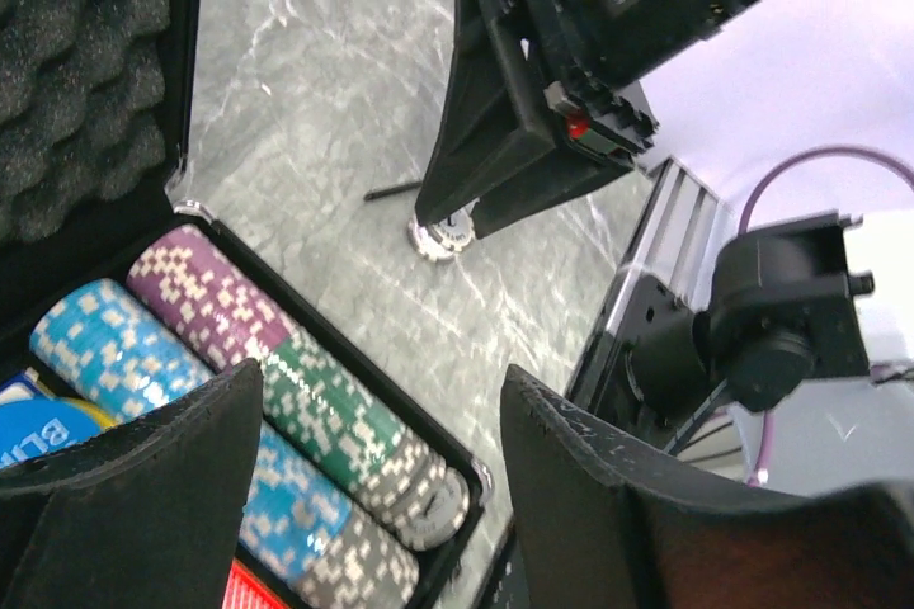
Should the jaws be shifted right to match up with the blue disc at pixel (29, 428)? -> Nope.
